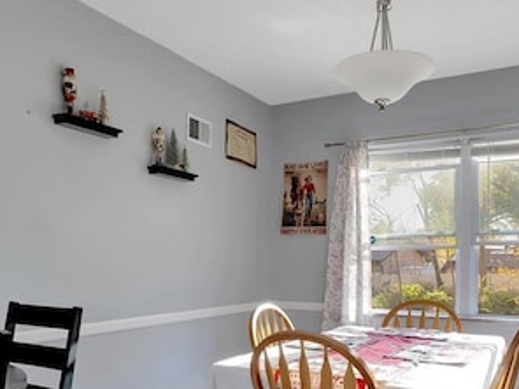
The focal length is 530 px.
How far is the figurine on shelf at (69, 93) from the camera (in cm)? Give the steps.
Edge pixels: (67, 66), (70, 114)
True size ≈ 24.5 cm
Apparent size = √((70 − 67)² + (114 − 66)²) = 48 px
Distance from the camera = focal length × true size / apparent size = 530 × 24.5 / 48 = 270.5 cm
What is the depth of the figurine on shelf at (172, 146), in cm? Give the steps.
Edge pixels: (171, 129), (174, 168)
True size ≈ 25.8 cm
Apparent size = √((174 − 171)² + (168 − 129)²) = 39 px
Distance from the camera = focal length × true size / apparent size = 530 × 25.8 / 39 = 350.6 cm
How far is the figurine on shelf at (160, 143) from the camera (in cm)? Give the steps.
Edge pixels: (159, 126), (159, 165)
True size ≈ 25.1 cm
Apparent size = 165 − 126 = 39 px
Distance from the camera = focal length × true size / apparent size = 530 × 25.1 / 39 = 341.1 cm
